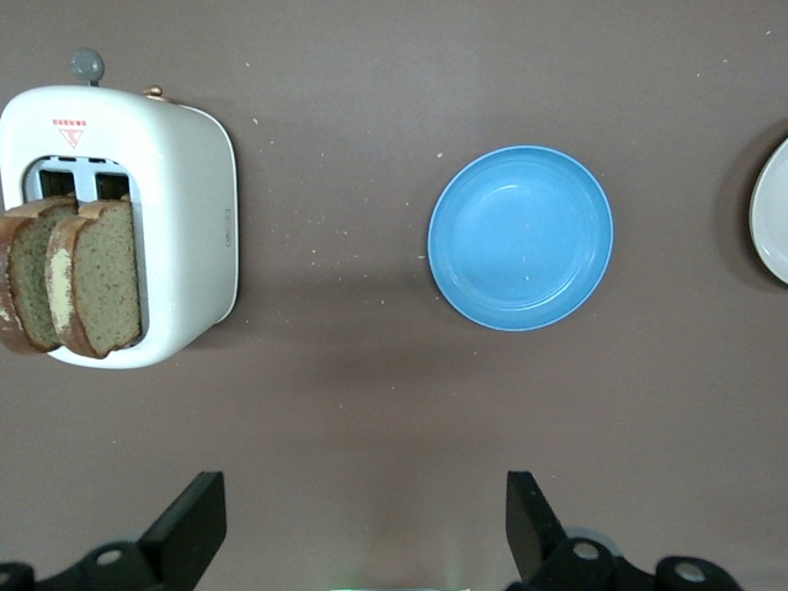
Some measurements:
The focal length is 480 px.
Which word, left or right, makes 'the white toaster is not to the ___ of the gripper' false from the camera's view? Left.
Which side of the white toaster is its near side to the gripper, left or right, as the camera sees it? Right.
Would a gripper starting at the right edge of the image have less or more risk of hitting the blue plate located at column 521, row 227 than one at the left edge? More.
